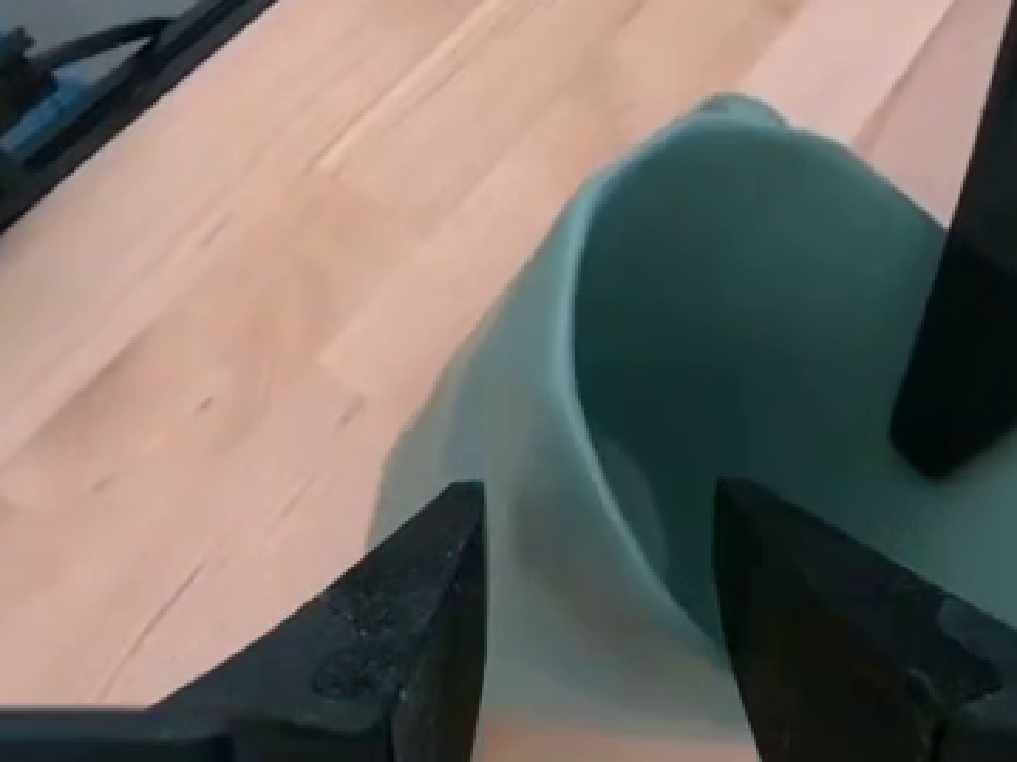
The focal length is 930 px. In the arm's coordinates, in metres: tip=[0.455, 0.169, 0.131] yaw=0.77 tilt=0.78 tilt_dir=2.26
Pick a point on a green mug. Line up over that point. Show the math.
Green mug: at (684, 355)
Spot straight below the gripper: (615, 508)
Error right in the image ≈ 0.026 m
Error up in the image ≈ 0.047 m
Image right, in the arm's axes = (cos(yaw), sin(yaw)) = (cos(0.77), sin(0.77)) = (0.718, 0.696)
Image up, in the arm's axes = (-sin(yaw), cos(yaw)) = (-0.696, 0.718)
Move = error right × image right + error up × image up = 0.026 × (0.718, 0.696) + 0.047 × (-0.696, 0.718) = (-0.014, 0.052) m
Target = tip + move = (0.455, 0.169) + (-0.014, 0.052) = (0.441, 0.221) m
Distance to move = √((-0.014)² + 0.052²) = 0.054 m
Lined up already (within 0.02 m)? 0.054 ≥ 0.02, so no
